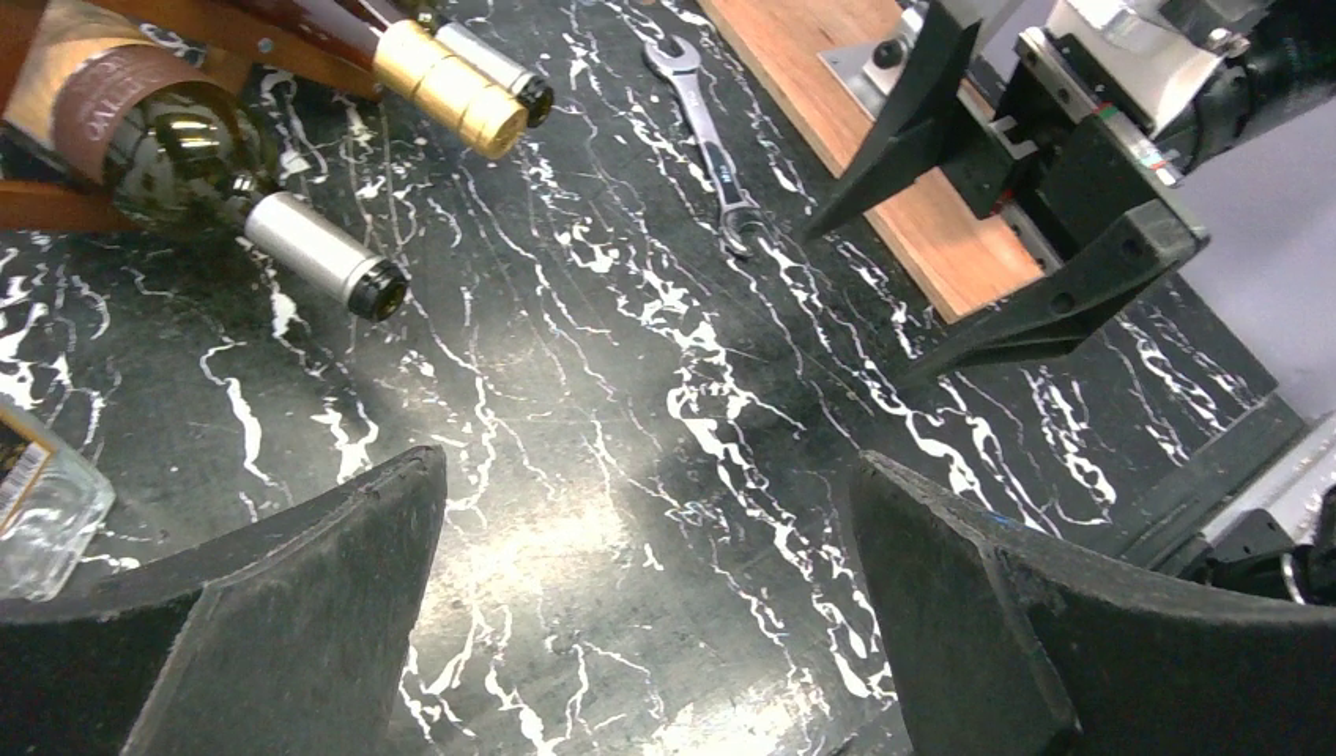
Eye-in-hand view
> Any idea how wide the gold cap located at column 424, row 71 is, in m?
Approximately 0.027 metres
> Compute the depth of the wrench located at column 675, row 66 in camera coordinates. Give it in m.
Approximately 0.558 metres
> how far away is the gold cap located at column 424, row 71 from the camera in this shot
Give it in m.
Approximately 0.287 metres
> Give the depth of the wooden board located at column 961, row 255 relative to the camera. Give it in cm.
Approximately 54.3 centimetres
